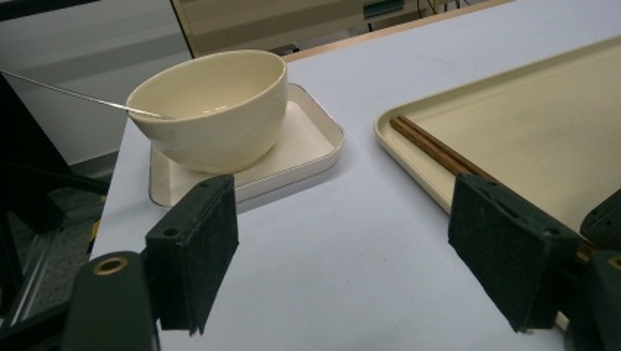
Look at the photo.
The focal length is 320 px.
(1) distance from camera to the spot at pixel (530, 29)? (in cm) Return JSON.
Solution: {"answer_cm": 39.9}
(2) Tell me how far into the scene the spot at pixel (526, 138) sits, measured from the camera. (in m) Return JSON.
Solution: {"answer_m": 0.234}
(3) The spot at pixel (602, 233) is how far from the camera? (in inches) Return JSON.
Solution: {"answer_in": 5.6}
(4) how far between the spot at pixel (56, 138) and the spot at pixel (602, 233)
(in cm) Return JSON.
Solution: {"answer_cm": 166.3}
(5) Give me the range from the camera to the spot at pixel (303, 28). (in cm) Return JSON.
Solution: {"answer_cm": 143.7}
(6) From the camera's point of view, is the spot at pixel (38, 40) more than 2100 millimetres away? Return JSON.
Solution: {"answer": false}
